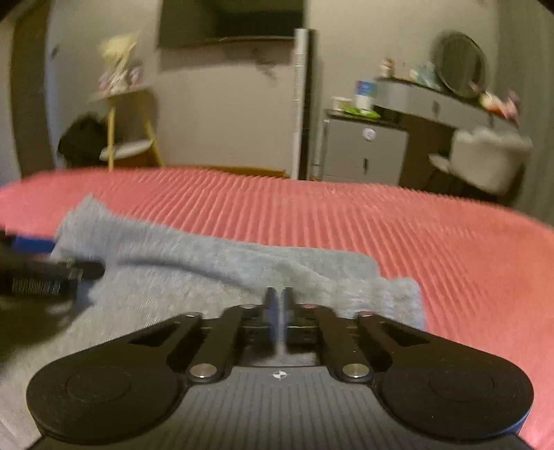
Looking through the camera, point x=480, y=326 is about 7.6 inches away.
Looking through the camera, point x=131, y=141 is about 60.2 inches away.
Between point x=480, y=340 and point x=250, y=219, the one closer to the camera is point x=480, y=340.
Point x=472, y=71 lies at roughly 40.9 inches from the camera.
From the camera's viewpoint, the farther of point x=447, y=234 and point x=390, y=179 is point x=390, y=179.
The actual distance between point x=480, y=326 and point x=447, y=234 is close to 7.0 inches.
